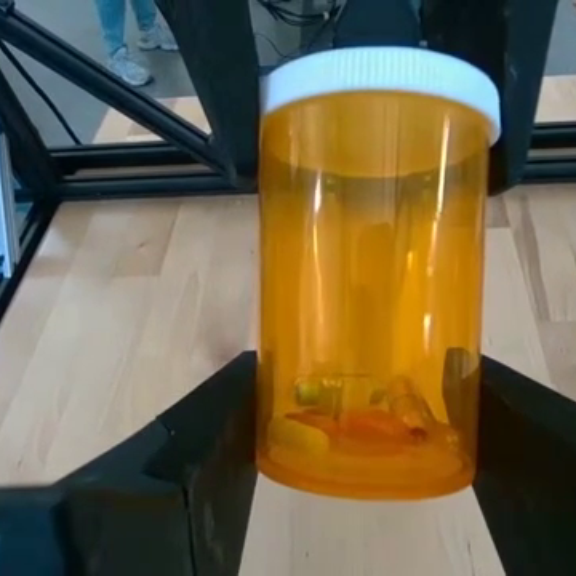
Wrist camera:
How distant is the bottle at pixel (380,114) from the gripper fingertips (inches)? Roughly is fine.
2
